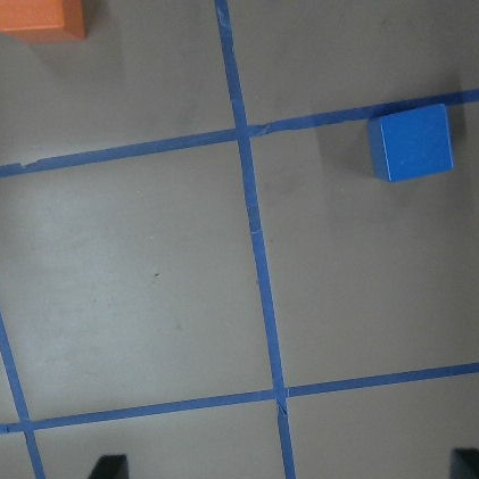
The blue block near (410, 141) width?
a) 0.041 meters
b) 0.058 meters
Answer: b) 0.058 meters
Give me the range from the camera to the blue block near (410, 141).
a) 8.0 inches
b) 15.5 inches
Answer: b) 15.5 inches
